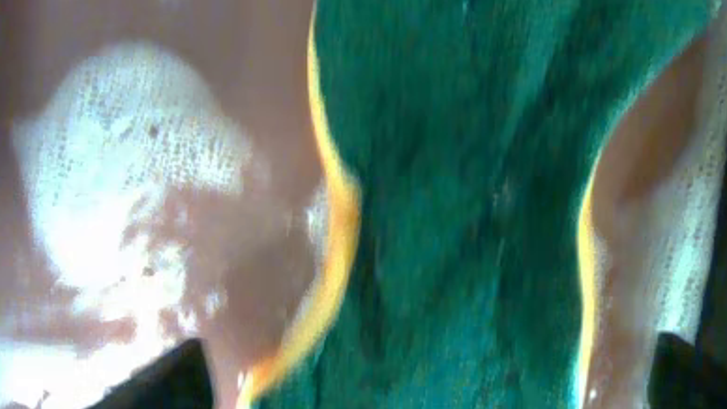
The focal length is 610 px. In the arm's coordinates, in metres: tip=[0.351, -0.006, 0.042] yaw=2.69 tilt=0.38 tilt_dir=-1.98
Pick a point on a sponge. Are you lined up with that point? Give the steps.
Sponge: at (471, 173)
Going straight down, the gripper lands at: (430, 322)
Error right in the picture ≈ 0.007 m
Error up in the picture ≈ 0.029 m
Picture right, in the arm's axes = (cos(yaw), sin(yaw)) = (cos(2.69), sin(2.69)) = (-0.900, 0.436)
Picture up, in the arm's axes = (-sin(yaw), cos(yaw)) = (-0.436, -0.900)
Move = error right · picture right + error up · picture up = 0.007 · (-0.900, 0.436) + 0.029 · (-0.436, -0.900) = (-0.019, -0.023) m
Goal = tip + move = (0.351, -0.006) + (-0.019, -0.023) = (0.332, -0.029) m
Length of the move = √((-0.019)² + (-0.023)²) = 0.030 m
Lined up (within 0.02 m)? 0.030 ≥ 0.02, so no
